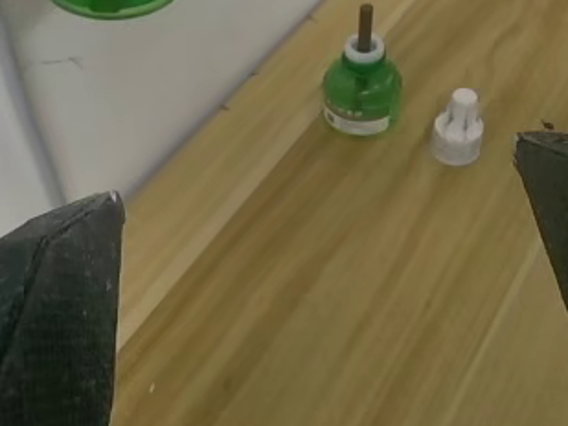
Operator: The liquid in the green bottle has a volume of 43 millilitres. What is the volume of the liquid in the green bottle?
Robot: 43 millilitres.
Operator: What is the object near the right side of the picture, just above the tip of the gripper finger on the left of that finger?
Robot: It is a small white plastic cap.
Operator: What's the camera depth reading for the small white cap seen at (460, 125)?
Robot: 40.9cm
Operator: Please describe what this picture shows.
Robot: The picture shows a small green bottle and a white cap on a wooden surface, viewed between the dark fingers of a gripper.
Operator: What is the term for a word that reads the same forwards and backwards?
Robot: Such a word is called a palindrome.
